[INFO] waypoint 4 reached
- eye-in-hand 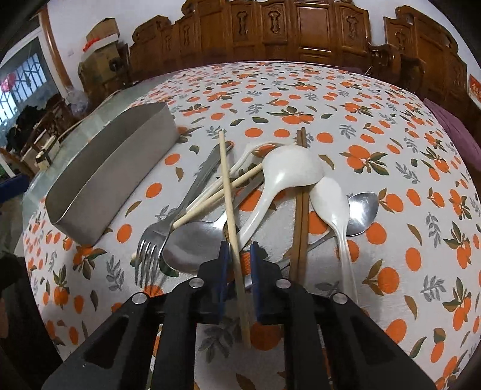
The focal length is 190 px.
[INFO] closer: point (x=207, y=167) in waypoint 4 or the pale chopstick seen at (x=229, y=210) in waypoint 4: The pale chopstick seen at (x=229, y=210) in waypoint 4
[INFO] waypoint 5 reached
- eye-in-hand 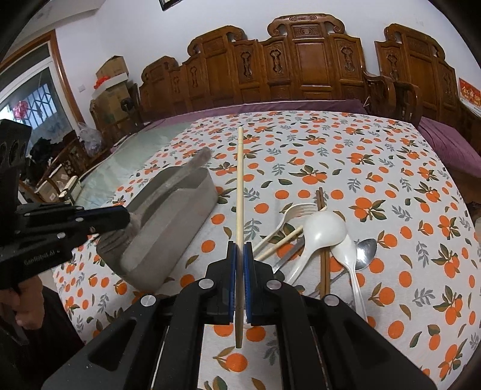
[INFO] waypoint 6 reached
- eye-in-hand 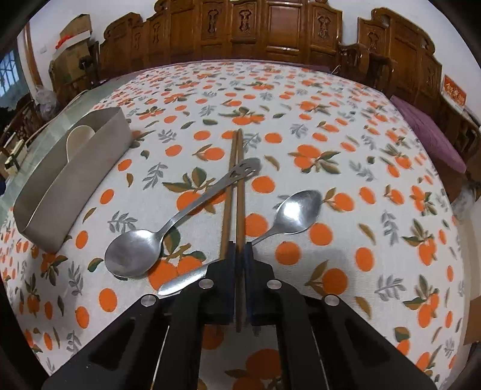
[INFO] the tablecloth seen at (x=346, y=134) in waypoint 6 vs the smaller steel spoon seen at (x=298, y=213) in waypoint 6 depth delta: 3 inches
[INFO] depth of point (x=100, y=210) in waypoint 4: 6 inches
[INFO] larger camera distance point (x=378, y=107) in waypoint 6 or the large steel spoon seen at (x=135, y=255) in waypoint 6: Point (x=378, y=107) in waypoint 6
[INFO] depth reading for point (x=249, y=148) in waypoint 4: 8 inches
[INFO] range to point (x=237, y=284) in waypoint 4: 4 inches
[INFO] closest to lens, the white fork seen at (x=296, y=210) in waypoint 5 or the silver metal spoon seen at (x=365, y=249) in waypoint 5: The silver metal spoon
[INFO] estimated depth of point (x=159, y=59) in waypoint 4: 47 inches
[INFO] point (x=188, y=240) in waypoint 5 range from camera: 10 inches
